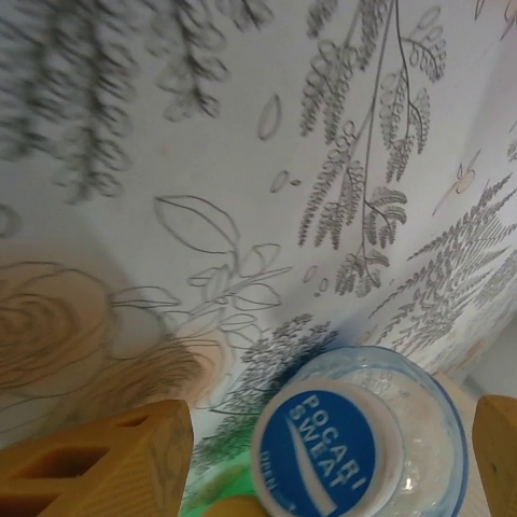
(1) Check whether the bottle at 360,438 sits less than 2 centimetres away from the jaw tips.
(1) No (2) Yes
Solution: (2) Yes
